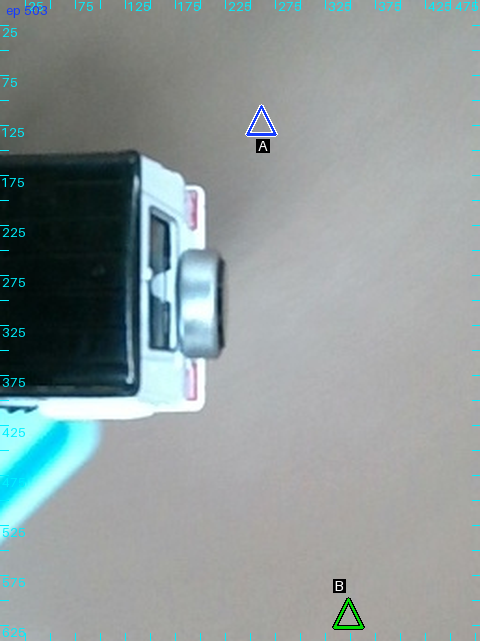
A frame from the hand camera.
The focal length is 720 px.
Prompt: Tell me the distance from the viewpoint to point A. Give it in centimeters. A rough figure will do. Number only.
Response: 33

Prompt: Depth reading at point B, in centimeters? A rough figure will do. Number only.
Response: 35

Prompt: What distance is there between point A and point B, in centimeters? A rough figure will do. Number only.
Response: 24

